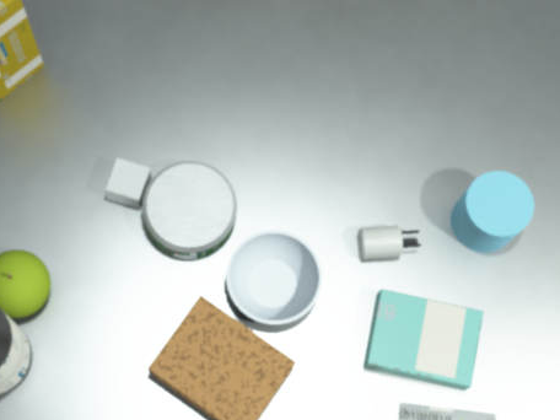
Input: What's the range from the camera to the block located at (x=128, y=183)? Tell me briefly.
Output: Somewhere near 1.002 meters.
Input: Say how far the box located at (x=221, y=367) is from the block located at (x=128, y=183). Tell me briefly.
Output: About 0.185 meters apart.
Input: Say how far pixel (x=171, y=231) is from the cylinder located at (x=491, y=211). Tell me briefly.
Output: Close to 0.278 meters.
Input: what's the real distance pixel (x=427, y=308) to pixel (x=23, y=224)
Tell me briefly.
Output: Around 0.371 meters.
Input: Report the depth value at pixel (x=455, y=15). Tell me briefly.
Output: 1.101 meters or so.
Input: How much distance lies between pixel (x=130, y=197) and pixel (x=405, y=337), point to point? Tell me briefly.
Output: About 0.271 meters.
Input: I want to know how far the cylinder located at (x=491, y=211) is from the camera. Tell me briefly.
Output: 0.986 meters or so.
